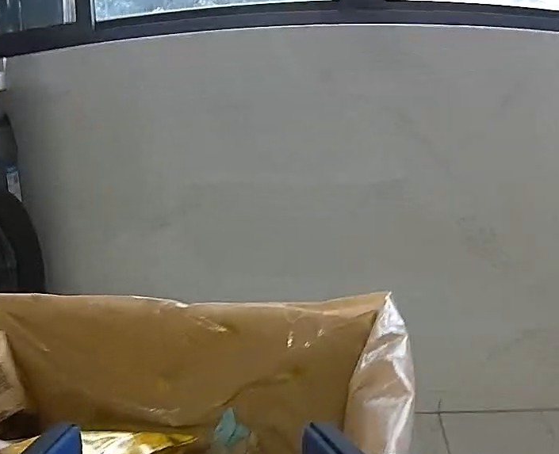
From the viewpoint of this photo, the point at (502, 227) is 138 cm away.
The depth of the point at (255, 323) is 32 cm.
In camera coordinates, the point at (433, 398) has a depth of 148 cm.
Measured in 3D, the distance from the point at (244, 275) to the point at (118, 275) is 33 cm.
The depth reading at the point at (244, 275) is 145 cm.
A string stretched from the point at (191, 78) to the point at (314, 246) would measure 49 cm.
